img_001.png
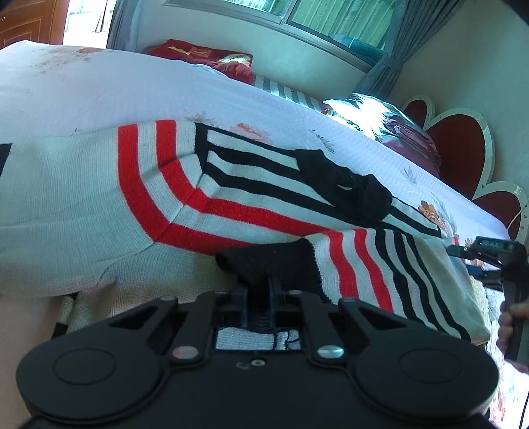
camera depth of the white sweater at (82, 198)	0.151 metres
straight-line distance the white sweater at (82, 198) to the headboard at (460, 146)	1.670 metres
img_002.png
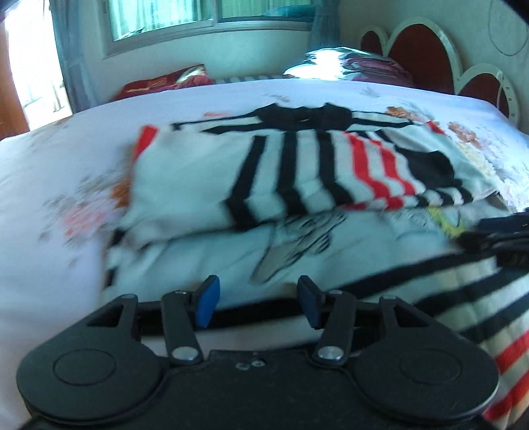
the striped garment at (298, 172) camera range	0.219 metres
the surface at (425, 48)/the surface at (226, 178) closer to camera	the surface at (226, 178)
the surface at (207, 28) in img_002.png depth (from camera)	1.371 metres
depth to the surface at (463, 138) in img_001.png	1.027 metres
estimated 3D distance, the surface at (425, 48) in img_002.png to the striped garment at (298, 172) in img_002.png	1.524 metres
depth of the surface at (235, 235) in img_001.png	0.188 metres
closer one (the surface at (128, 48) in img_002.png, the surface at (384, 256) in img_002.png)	the surface at (384, 256) in img_002.png
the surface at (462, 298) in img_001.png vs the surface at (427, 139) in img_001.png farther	the surface at (427, 139) in img_001.png
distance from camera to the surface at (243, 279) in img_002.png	0.164 metres
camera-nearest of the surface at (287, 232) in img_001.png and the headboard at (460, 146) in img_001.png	the surface at (287, 232) in img_001.png
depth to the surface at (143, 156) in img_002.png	0.253 metres
